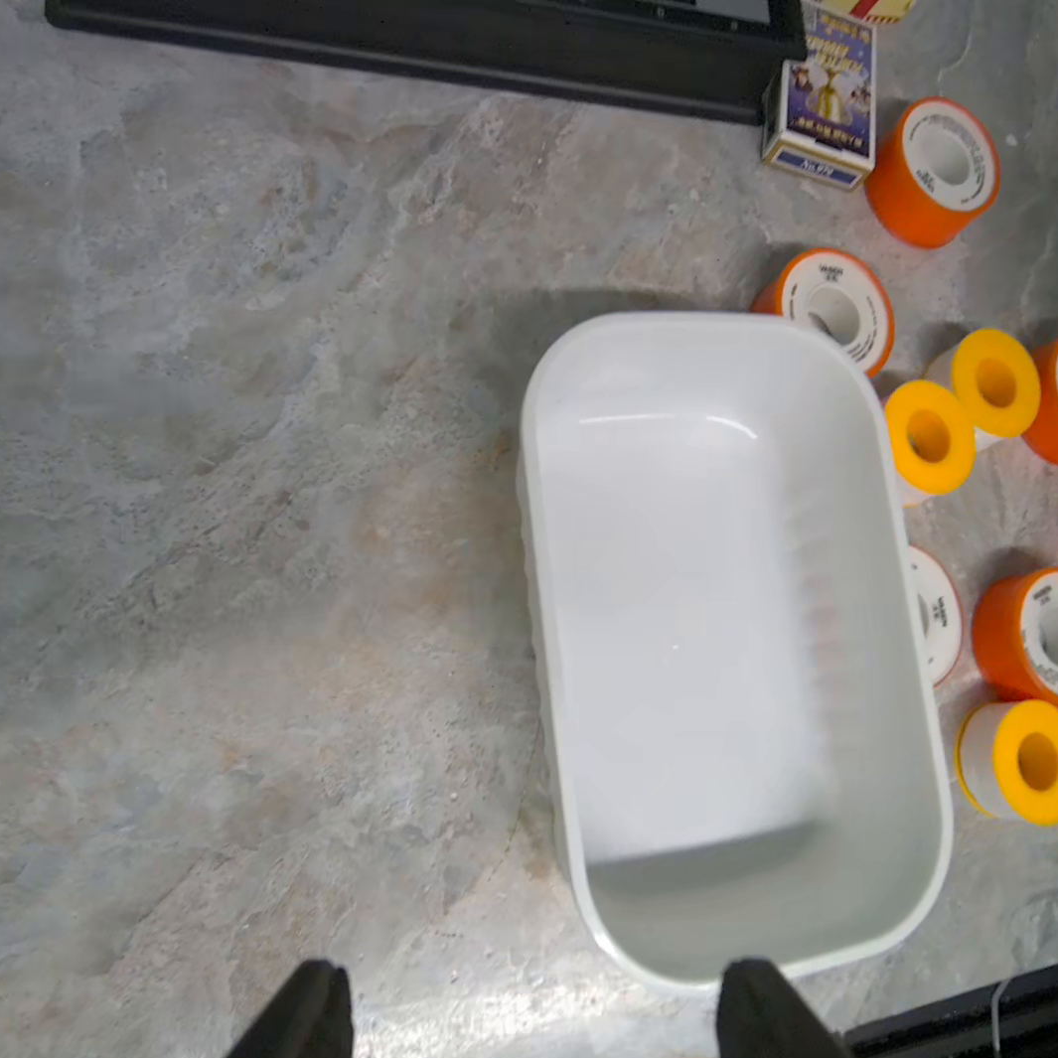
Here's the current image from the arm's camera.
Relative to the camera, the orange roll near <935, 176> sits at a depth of 37.5 cm.
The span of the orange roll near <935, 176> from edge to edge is 7.8 cm.
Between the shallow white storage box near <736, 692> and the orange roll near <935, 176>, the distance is 30.0 cm.
